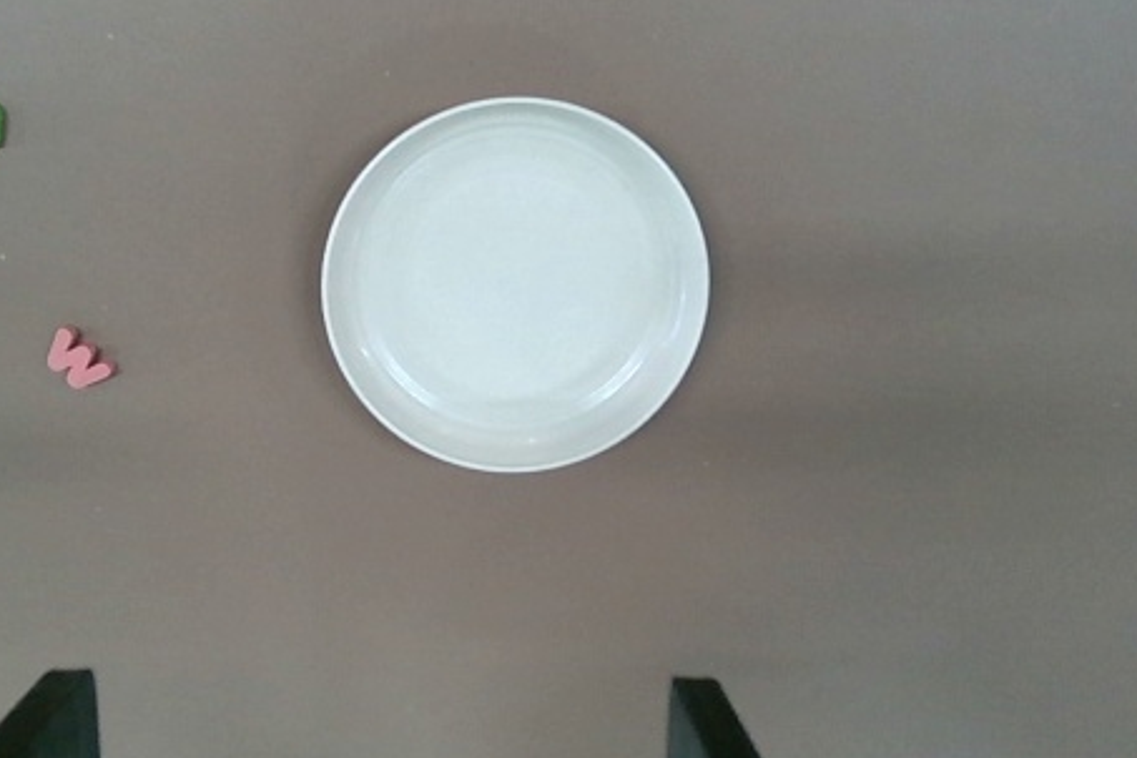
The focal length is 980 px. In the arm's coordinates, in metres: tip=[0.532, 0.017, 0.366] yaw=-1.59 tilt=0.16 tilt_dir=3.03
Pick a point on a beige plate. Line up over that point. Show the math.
Beige plate: at (513, 284)
Spot straight below the gripper: (437, 271)
Gap right in the picture ≈ 0.040 m
Gap up in the picture ≈ -0.008 m
Picture right, in the arm's axes = (cos(yaw), sin(yaw)) = (cos(-1.59), sin(-1.59)) = (-0.019, -1.000)
Picture up, in the arm's axes = (-sin(yaw), cos(yaw)) = (1.000, -0.019)
Move = gap right × picture right + gap up × picture up = 0.040 × (-0.019, -1.000) + (-0.008) × (1.000, -0.019) = (-0.009, -0.040) m
Goal = tip + move = (0.532, 0.017) + (-0.009, -0.040) = (0.523, -0.023) m
Length of the move = √((-0.009)² + (-0.040)²) = 0.041 m
Lined up before moving (within 0.02 m)? 0.041 ≥ 0.02, so no
